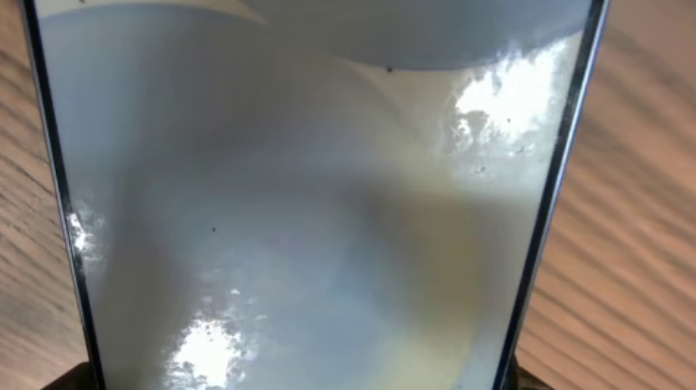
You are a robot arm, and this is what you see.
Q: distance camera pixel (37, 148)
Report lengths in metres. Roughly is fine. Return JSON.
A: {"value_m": 0.11}
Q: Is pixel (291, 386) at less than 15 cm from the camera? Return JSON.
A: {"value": true}
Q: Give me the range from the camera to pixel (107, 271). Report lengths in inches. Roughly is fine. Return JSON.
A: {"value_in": 3}
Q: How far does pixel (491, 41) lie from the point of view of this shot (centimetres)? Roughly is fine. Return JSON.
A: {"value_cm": 7}
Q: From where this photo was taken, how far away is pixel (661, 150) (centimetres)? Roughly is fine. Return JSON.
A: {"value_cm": 12}
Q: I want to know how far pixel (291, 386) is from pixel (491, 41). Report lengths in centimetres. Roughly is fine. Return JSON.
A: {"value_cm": 7}
